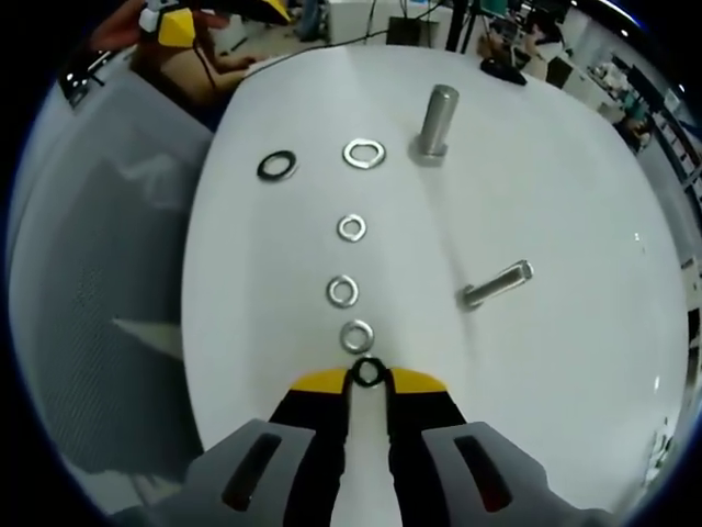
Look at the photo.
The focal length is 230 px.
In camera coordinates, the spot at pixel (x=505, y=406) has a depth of 0.110m.
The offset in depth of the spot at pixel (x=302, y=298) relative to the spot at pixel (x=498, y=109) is -0.077m.
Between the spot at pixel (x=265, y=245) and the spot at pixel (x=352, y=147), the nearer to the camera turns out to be the spot at pixel (x=265, y=245).
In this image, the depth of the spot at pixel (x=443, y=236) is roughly 0.150m.
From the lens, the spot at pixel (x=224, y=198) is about 0.166m away.
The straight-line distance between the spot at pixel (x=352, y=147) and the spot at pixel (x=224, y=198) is 0.117m.
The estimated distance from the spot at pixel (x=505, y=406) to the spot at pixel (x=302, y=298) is 0.152m.
